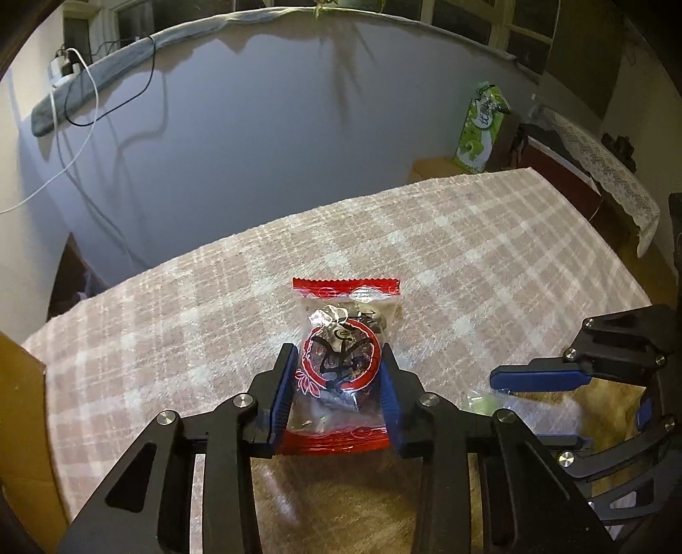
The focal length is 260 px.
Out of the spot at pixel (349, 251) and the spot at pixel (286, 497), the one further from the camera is the spot at pixel (349, 251).
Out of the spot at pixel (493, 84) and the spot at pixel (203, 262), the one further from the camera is the spot at pixel (493, 84).
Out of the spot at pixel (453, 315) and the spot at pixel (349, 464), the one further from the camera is the spot at pixel (453, 315).
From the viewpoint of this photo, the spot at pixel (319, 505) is 8.7 centimetres away.
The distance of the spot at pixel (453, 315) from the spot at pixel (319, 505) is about 12.8 centimetres.
